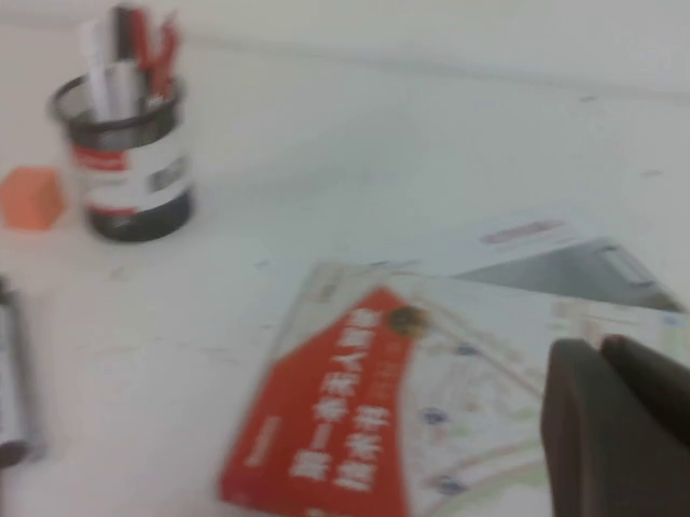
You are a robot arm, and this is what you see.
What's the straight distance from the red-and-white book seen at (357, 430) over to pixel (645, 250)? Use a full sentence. The distance from the red-and-white book seen at (357, 430) to pixel (645, 250) is 11.1 inches.
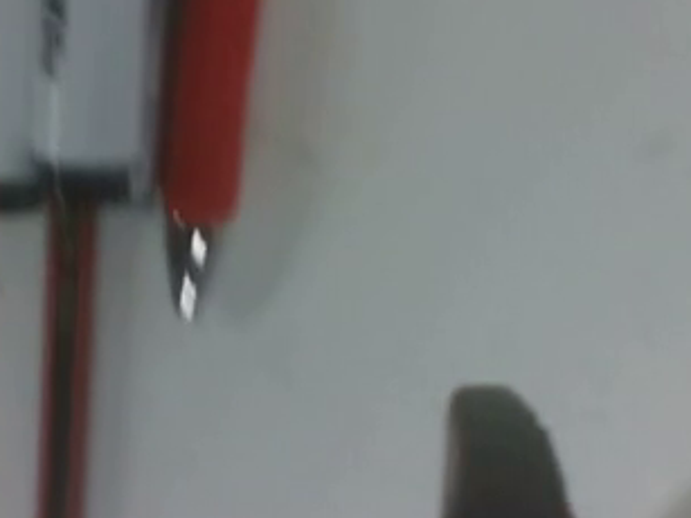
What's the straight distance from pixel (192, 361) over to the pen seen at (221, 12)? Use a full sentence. The distance from pixel (192, 361) to the pen seen at (221, 12) is 2.4 inches.
